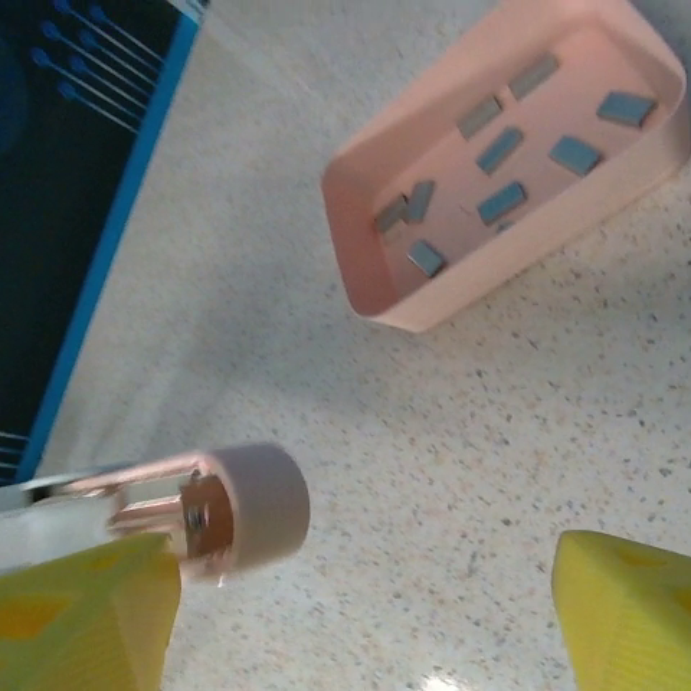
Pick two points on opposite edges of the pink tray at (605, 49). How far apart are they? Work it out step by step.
Physical span ≈ 18.3 cm
Opposite edges: (337, 259), (660, 38)
Apparent span = √((660 − 337)² + (259 − 38)²) = 391 px
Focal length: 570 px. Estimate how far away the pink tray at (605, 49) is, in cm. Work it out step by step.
Distance from the camera = focal length × physical span / apparent span = 570 × 18.3 / 391 = 26.7 cm
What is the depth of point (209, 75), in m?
0.641
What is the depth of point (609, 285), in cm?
25.7
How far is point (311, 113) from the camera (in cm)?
47.0
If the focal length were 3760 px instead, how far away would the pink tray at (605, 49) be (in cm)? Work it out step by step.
Distance from the camera = focal length × physical span / apparent span = 3760 × 18.3 / 391 = 176.0 cm
